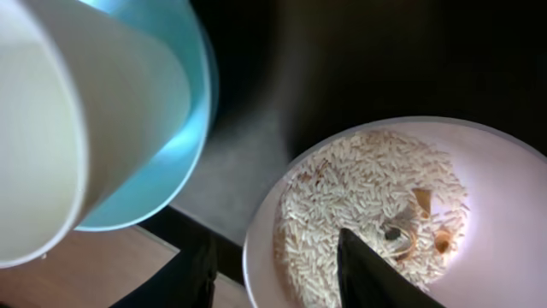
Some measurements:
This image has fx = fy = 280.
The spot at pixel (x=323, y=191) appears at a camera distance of 14.2 cm.
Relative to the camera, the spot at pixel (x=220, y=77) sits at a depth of 14.1 cm.
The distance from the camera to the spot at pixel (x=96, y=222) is 12.0 cm.
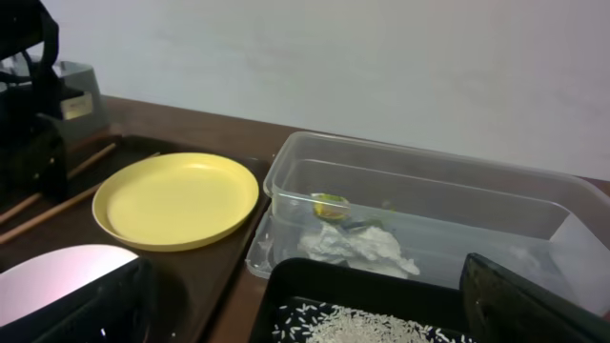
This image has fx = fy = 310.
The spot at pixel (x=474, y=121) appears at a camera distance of 54.4 cm.
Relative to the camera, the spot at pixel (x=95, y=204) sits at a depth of 33.7 cm.
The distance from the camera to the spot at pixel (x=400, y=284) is 25.6 cm.
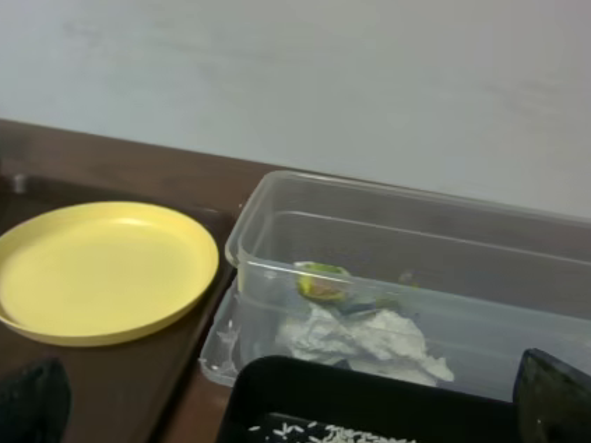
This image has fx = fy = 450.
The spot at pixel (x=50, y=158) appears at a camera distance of 56.7 cm.
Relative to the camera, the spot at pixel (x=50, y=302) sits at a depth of 33.7 cm.
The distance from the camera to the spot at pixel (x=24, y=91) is 64.1 cm.
